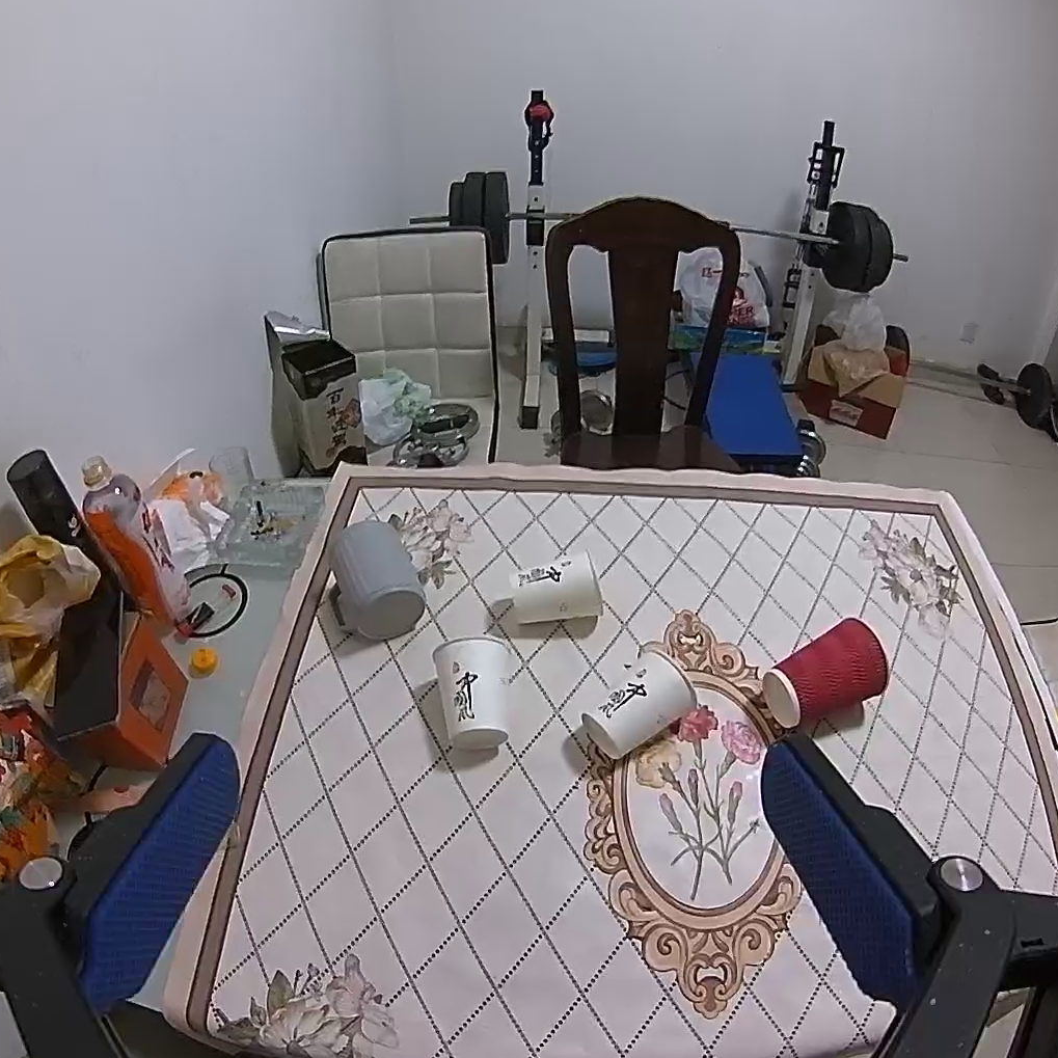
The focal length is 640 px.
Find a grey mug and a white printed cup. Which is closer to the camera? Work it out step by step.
Grey mug: at (378, 580), depth ≈ 65.0 cm
White printed cup: at (638, 702), depth ≈ 55.4 cm
Compare the depths: 55.4 < 65.0
Answer: white printed cup
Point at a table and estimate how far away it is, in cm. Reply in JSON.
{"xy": [492, 887], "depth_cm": 49.7}
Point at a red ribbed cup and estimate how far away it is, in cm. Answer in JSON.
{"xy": [826, 676], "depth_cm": 54.8}
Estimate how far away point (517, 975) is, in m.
0.439
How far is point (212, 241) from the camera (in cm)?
93.6
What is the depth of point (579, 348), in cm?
244.4
